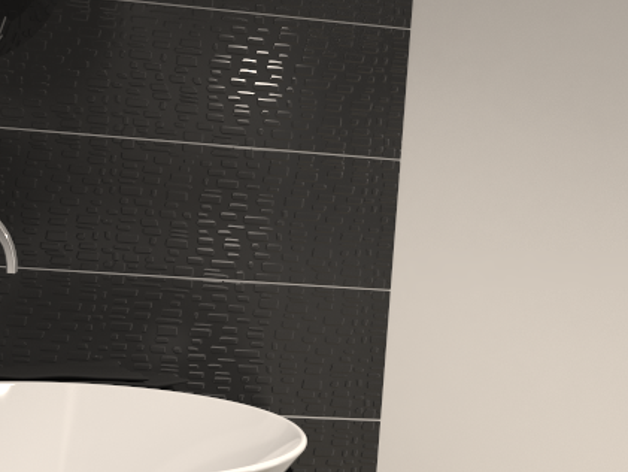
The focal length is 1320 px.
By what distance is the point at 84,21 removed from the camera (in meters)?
2.74

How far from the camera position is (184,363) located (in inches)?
110

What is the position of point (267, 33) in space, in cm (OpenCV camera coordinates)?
(-10, -42, 278)

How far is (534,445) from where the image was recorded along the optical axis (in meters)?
2.89

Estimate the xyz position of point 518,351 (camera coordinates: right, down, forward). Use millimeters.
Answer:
(448, 254, 2876)

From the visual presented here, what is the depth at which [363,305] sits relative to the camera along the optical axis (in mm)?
2832

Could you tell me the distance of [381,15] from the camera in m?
2.80

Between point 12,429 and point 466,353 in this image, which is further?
point 466,353

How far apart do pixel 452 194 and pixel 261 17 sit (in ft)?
1.81

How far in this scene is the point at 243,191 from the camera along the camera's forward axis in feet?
9.17

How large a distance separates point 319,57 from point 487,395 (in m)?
0.81

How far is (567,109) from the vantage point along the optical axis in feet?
9.38

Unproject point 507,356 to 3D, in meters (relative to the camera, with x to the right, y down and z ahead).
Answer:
(0.42, 0.26, 2.87)

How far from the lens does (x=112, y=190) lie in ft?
9.07

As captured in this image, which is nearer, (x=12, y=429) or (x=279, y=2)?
(x=12, y=429)

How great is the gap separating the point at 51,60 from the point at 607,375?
1.37 metres

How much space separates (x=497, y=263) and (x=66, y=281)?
2.98 feet

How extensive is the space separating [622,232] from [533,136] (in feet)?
0.97

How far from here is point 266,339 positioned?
2.81 meters

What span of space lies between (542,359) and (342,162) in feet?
2.03
